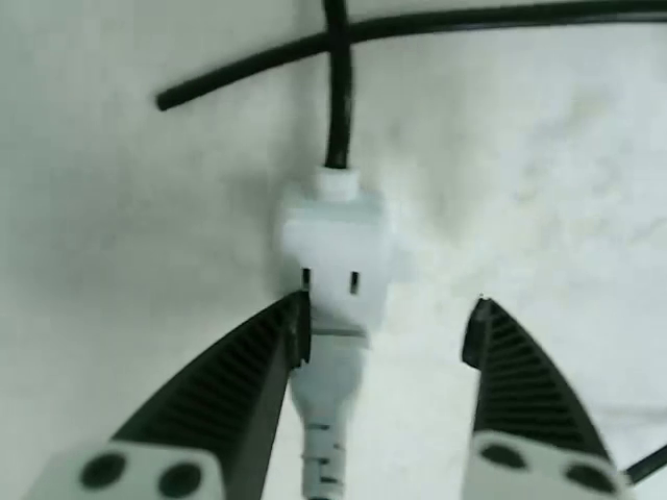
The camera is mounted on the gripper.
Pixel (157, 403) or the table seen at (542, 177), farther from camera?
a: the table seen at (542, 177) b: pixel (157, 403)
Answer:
a
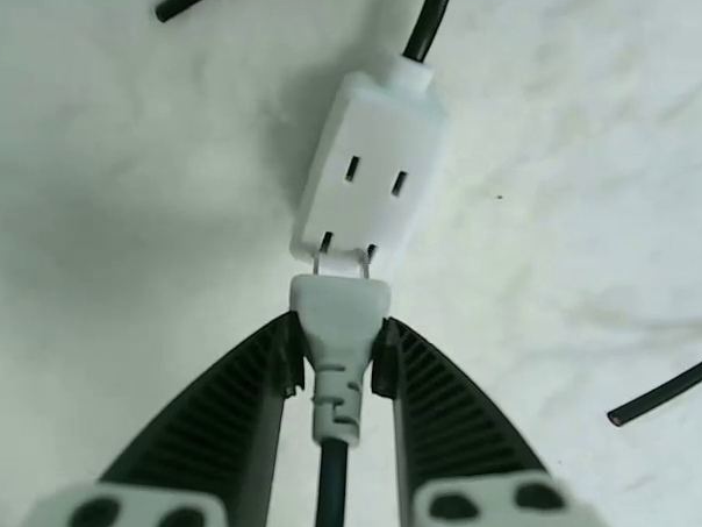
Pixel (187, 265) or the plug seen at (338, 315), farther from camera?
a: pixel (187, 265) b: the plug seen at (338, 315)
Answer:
a
